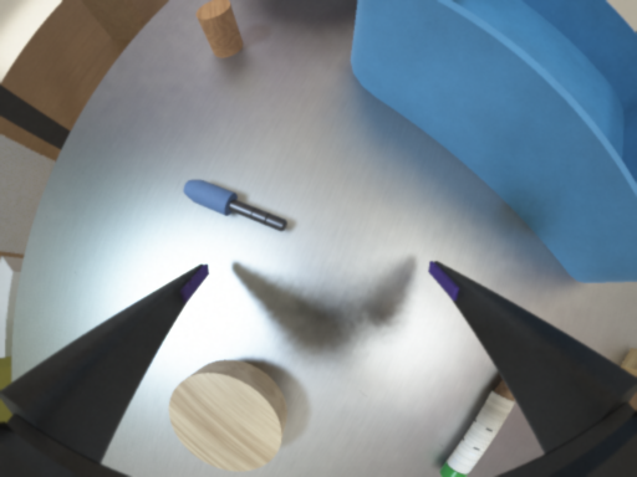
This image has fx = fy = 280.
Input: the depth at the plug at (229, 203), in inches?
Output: About 5.1 inches from the camera.
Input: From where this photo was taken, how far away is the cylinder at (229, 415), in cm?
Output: Roughly 10.3 centimetres.
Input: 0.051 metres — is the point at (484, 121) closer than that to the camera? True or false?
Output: false
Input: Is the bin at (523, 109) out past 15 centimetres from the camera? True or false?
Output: false
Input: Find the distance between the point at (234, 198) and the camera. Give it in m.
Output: 0.133 metres, roughly.
